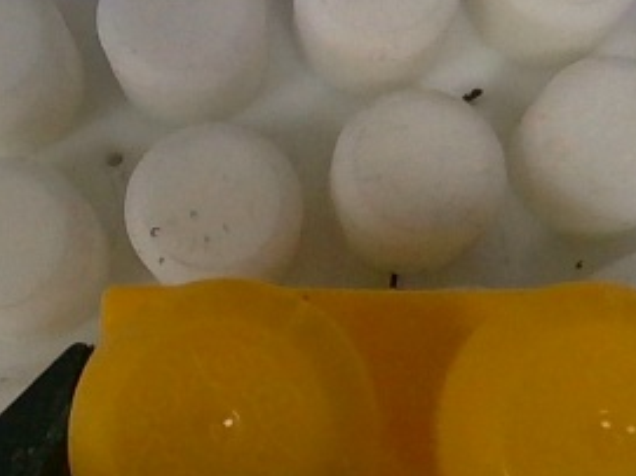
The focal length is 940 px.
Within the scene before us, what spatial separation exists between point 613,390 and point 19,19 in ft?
0.354

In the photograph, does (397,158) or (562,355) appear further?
(397,158)

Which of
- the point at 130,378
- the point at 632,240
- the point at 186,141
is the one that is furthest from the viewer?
the point at 632,240

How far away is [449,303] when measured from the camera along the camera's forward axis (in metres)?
0.091

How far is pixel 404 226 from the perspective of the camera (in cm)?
14.1

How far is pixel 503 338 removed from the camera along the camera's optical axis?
8.0 centimetres

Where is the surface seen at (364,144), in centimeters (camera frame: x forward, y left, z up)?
(14.4, -0.7, 1.4)

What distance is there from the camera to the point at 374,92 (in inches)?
6.41

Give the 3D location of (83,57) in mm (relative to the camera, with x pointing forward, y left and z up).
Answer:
(168, 42, 33)

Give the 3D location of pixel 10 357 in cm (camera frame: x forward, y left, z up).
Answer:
(14.4, 4.7, -1.8)

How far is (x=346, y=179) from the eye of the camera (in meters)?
0.143

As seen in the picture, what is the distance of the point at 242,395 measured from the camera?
0.247 feet

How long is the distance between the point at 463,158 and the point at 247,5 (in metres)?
0.042

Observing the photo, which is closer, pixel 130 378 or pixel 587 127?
pixel 130 378

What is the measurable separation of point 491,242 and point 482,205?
1.7 centimetres

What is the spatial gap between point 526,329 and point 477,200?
6.6 cm

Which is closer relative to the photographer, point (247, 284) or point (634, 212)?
point (247, 284)

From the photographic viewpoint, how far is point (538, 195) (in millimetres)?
151

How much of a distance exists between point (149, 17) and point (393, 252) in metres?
0.053

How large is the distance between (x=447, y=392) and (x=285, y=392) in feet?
0.048

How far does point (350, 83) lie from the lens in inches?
6.33

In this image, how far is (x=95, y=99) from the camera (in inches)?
6.49

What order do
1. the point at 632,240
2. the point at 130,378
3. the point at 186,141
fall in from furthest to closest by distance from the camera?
1. the point at 632,240
2. the point at 186,141
3. the point at 130,378
